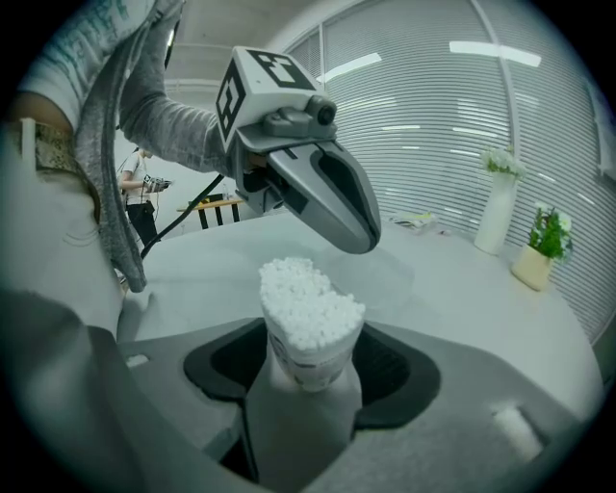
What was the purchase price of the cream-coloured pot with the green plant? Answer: The photo cannot tell.
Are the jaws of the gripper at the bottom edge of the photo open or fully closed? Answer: Partly open, around an object.
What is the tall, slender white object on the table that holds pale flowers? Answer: A vase.
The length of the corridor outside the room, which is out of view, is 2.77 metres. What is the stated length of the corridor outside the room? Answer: The stated length of the corridor is 2.77 metres.
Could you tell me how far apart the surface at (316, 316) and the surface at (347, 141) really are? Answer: 42.4 inches
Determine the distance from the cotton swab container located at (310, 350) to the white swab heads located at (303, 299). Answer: 1.1 inches
